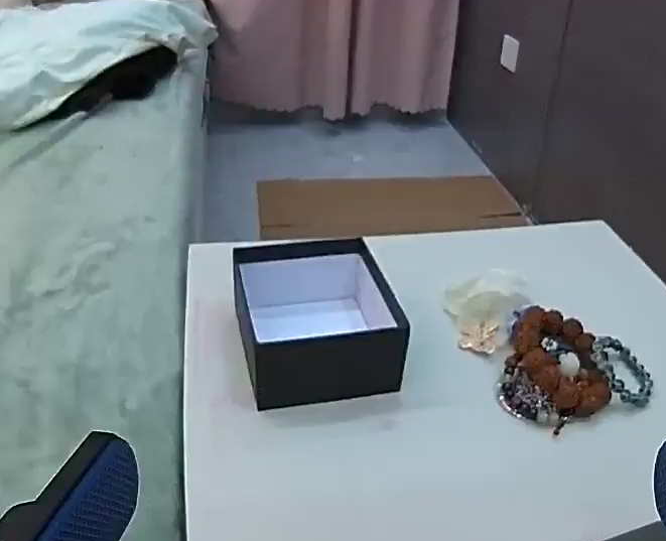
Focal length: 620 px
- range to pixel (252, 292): 19.1 inches
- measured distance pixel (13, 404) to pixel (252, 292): 8.0 inches
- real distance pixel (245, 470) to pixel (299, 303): 6.7 inches
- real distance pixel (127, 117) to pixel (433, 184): 39.3 inches
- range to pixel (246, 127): 77.6 inches
